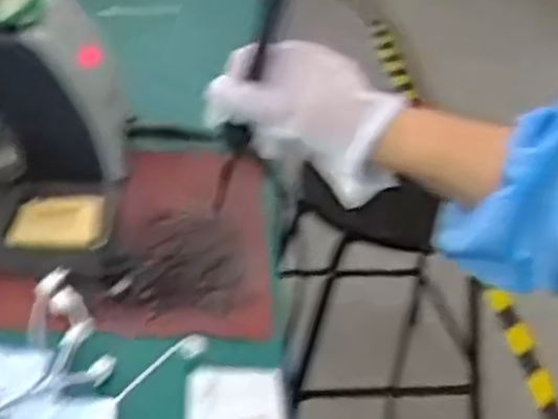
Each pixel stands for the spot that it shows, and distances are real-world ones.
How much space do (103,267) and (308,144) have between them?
0.166 metres

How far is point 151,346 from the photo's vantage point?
1.587ft

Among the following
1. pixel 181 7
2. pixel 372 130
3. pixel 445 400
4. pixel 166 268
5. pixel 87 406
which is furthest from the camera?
pixel 181 7

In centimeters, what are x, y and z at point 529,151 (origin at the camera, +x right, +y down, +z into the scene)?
(13.3, -3.1, 43.4)

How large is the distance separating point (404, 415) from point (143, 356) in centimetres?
93.6

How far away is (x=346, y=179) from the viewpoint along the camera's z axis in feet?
1.646

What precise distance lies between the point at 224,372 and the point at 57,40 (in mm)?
277

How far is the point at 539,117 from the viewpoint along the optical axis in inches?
18.70

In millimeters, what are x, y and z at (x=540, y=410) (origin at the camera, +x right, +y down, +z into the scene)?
(457, 349, 1460)

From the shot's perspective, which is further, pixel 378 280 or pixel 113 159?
pixel 378 280

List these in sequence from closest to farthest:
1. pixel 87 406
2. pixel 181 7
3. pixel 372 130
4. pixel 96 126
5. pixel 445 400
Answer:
pixel 87 406 < pixel 372 130 < pixel 96 126 < pixel 445 400 < pixel 181 7

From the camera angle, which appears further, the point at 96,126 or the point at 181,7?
the point at 181,7

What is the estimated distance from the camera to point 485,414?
4.776ft

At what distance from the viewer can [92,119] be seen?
601mm

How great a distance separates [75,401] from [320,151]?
0.205 m

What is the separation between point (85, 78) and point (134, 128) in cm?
7.2

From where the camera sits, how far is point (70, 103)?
1.879 feet

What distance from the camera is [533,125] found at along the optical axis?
469 mm

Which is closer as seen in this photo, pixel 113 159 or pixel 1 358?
pixel 1 358

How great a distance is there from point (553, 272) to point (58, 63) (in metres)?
0.363

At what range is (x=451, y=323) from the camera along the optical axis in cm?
137.8

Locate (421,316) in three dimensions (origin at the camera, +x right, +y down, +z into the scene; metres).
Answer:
(0.242, 0.182, 1.401)

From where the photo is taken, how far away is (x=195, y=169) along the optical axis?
2.170 ft
